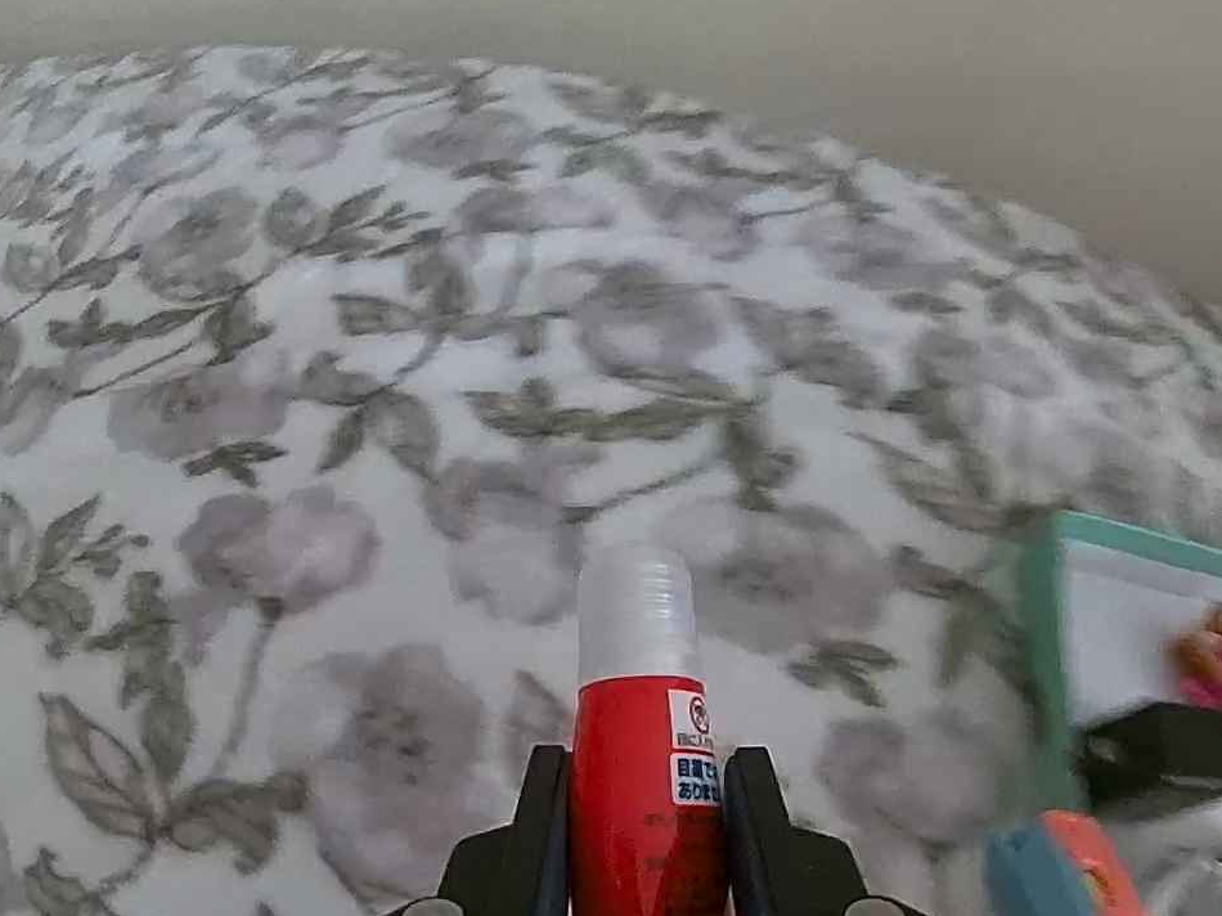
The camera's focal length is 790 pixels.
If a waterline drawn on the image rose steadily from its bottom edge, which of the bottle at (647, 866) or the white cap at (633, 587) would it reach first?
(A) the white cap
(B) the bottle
(B)
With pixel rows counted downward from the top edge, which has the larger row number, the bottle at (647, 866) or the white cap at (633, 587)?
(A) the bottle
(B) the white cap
(A)
